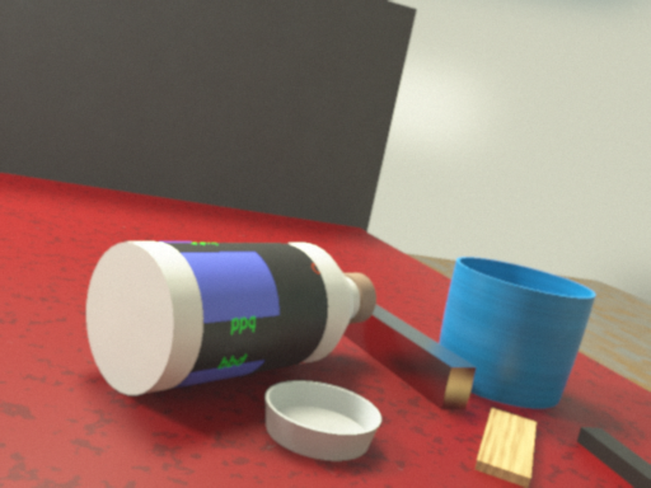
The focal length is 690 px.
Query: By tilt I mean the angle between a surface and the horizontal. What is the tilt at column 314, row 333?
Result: ~83°.
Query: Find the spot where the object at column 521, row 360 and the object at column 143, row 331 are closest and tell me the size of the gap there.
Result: ~4 centimeters.
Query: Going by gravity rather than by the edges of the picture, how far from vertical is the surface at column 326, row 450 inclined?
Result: ~12°.
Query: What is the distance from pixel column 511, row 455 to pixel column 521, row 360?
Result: ~8 centimeters.
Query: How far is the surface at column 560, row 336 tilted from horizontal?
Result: ~88°.
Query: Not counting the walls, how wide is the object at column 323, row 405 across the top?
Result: ~5 centimeters.
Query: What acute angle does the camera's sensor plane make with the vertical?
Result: ~10°.
